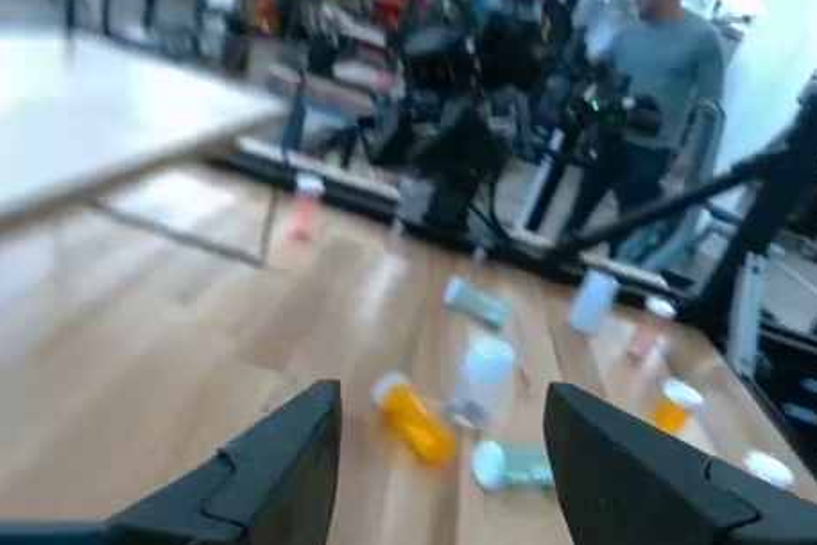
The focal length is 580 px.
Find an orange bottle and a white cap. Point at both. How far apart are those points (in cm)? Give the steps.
Orange bottle: pixel (411, 420), depth ≈ 38.4 cm
White cap: pixel (491, 357), depth ≈ 40.0 cm
Offset in the image plane ≈ 6.9 cm
Depth offset = 40.0 - 38.4 = 1.6 cm
Straight-line distance = √(offset in the image plane² + depth offset²) = √(6.9² + 1.6²) = 7.1 cm
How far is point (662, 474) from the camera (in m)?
0.07
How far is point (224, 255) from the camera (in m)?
0.55
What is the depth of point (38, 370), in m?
0.34
